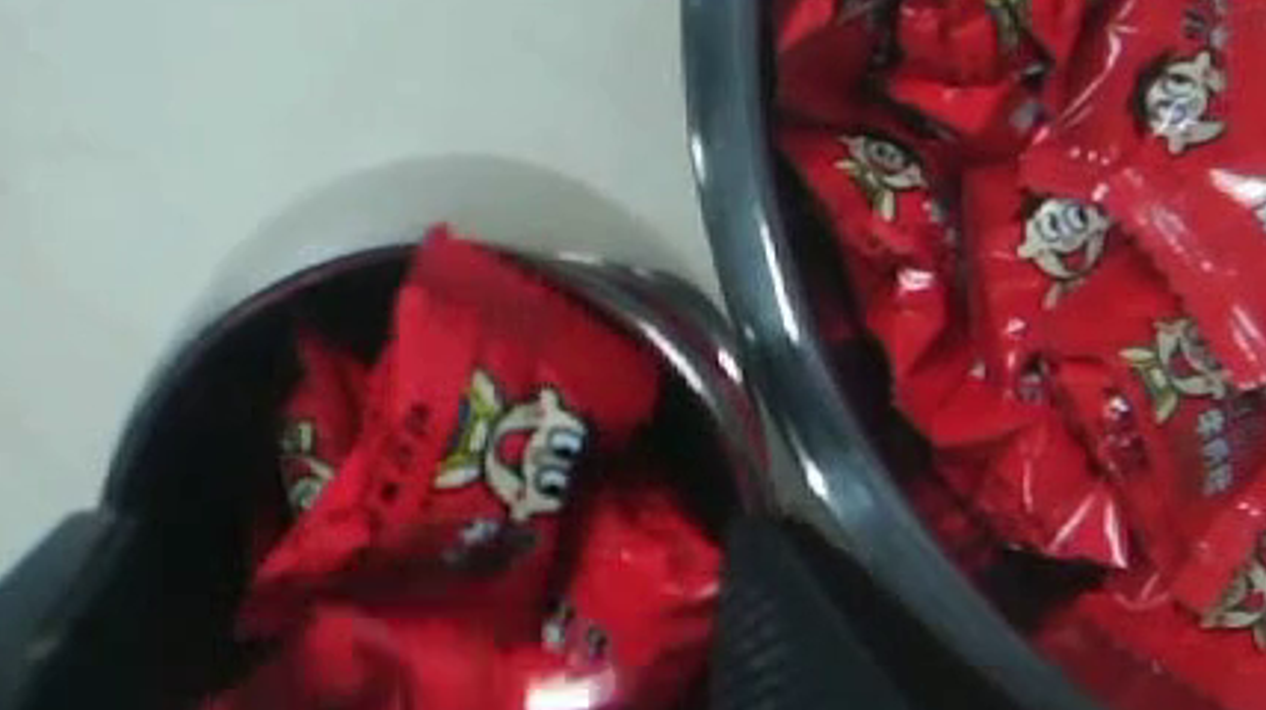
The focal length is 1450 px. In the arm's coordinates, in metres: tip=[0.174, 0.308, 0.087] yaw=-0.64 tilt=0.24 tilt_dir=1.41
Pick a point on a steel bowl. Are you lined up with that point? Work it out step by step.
Steel bowl: pixel (743, 170)
Going straight down, the gripper lands at: (455, 535)
Error right in the picture ≈ 0.030 m
Error up in the picture ≈ 0.031 m
Picture right, in the arm's axes = (cos(yaw), sin(yaw)) = (cos(-0.64), sin(-0.64)) = (0.802, -0.597)
Picture up, in the arm's axes = (-sin(yaw), cos(yaw)) = (0.597, 0.802)
Move = error right * picture right + error up * picture up = 0.030 * (0.802, -0.597) + 0.031 * (0.597, 0.802) = (0.043, 0.007) m
Goal = tip + move = (0.174, 0.308) + (0.043, 0.007) = (0.217, 0.315) m
Distance to move = sqrt(0.043^2 + 0.007^2) = 0.044 m
Lined up (within 0.02 m)? 0.044 >= 0.02, so no
